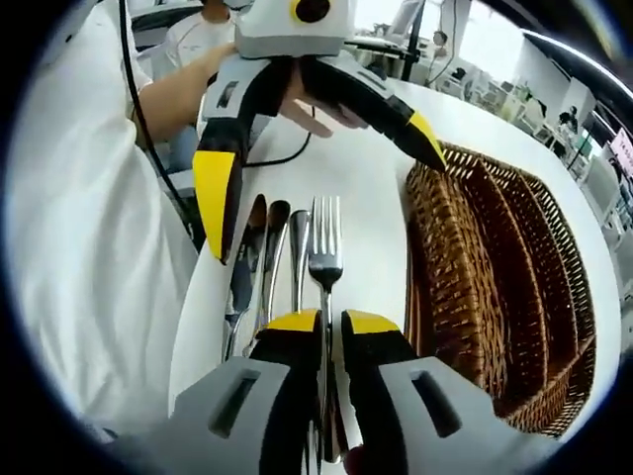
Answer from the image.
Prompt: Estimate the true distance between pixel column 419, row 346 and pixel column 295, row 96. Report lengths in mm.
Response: about 232 mm

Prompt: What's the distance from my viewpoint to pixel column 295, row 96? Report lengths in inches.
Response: about 6.6 in

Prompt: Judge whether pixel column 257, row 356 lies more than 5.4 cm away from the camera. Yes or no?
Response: yes

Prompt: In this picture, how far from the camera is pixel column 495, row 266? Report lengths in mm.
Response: about 151 mm

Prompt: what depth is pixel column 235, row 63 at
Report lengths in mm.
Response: about 100 mm

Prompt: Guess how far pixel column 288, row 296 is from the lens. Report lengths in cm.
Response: about 13.7 cm

